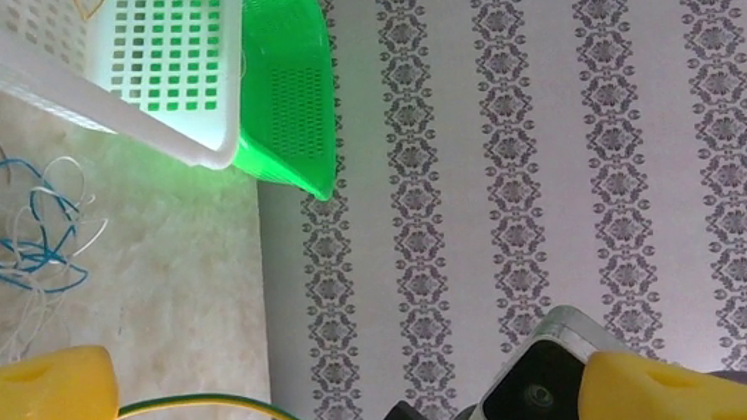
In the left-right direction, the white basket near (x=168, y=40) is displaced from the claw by 13 cm left.
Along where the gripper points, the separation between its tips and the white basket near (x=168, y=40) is 35 cm.
